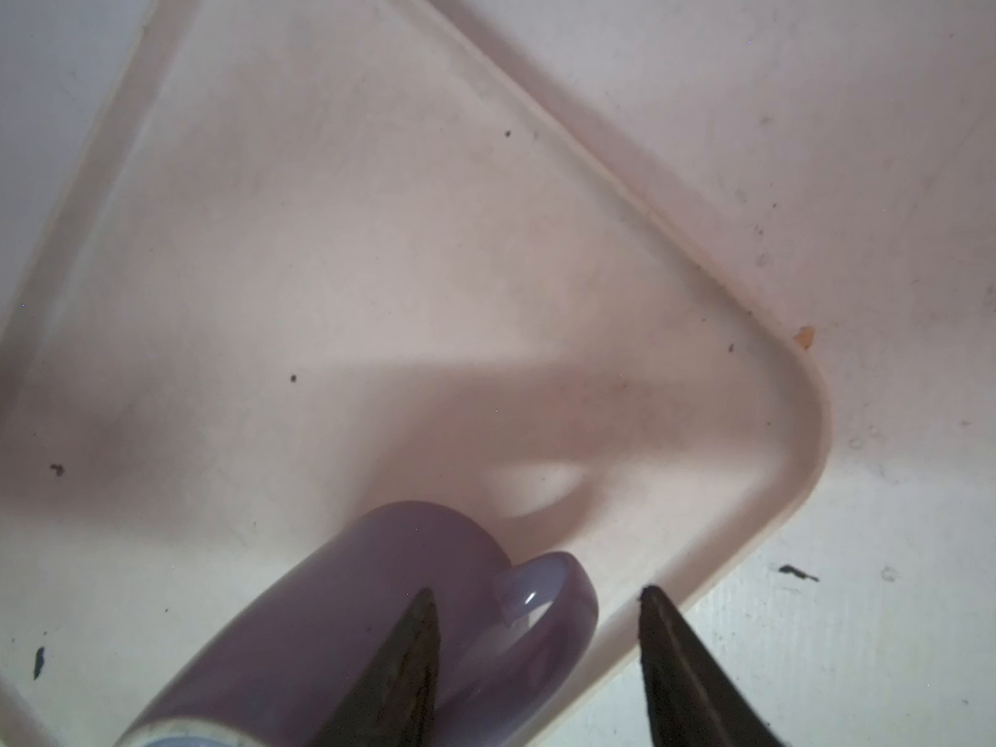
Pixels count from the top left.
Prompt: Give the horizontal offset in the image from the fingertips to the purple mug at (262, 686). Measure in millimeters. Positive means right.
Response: -54

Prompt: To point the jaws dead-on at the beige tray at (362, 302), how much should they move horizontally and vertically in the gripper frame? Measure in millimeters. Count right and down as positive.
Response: (-60, -40)

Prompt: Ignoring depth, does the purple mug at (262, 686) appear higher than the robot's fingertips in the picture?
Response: no

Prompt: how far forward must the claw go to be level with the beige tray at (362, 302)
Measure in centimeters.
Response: 8.7

